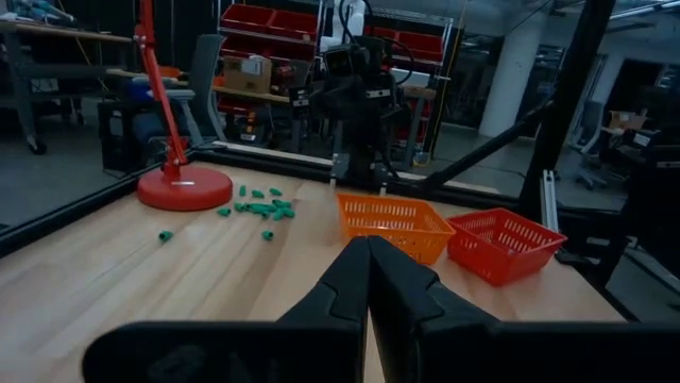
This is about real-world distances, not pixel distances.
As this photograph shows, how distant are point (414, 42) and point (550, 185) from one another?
3.095 meters

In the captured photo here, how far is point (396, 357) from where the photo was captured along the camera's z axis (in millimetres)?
76

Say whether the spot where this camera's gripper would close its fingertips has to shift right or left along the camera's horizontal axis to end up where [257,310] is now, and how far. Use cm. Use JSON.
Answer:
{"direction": "left", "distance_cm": 9.5}

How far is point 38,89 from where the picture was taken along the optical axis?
2.949 metres

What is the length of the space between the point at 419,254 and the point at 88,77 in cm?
359.4

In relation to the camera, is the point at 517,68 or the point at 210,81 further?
the point at 517,68

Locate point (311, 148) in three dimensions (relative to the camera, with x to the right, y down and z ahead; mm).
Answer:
(-275, -420, 3114)

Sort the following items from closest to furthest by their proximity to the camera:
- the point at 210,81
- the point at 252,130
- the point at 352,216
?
1. the point at 352,216
2. the point at 210,81
3. the point at 252,130

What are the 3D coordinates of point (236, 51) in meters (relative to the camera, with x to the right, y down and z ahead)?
(-1.131, -1.530, 3.658)

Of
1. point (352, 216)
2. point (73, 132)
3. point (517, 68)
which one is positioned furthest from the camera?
point (517, 68)

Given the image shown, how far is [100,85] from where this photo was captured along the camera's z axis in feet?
11.034

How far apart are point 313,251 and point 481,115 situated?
4758mm

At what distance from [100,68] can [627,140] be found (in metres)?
3.719

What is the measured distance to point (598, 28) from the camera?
1.910ft

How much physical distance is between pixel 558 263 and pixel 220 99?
2.601m

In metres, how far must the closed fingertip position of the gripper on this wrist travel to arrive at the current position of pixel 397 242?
0.350

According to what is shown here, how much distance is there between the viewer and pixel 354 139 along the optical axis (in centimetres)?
70.6

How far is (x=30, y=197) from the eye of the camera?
2.099 metres

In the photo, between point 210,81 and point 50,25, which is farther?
point 50,25

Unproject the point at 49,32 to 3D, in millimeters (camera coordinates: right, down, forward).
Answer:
(-2266, -1257, 2637)

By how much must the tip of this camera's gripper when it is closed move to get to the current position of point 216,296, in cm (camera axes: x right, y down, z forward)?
(-14.1, 8.6, 24.5)

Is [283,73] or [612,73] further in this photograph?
[612,73]

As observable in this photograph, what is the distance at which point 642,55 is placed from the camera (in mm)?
4278

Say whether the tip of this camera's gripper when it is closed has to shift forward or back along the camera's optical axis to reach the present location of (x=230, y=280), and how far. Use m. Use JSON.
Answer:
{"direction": "forward", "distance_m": 0.273}

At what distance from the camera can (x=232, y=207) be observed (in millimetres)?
557

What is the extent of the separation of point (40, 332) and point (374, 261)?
0.336 metres

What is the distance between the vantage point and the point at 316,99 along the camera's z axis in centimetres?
51.2
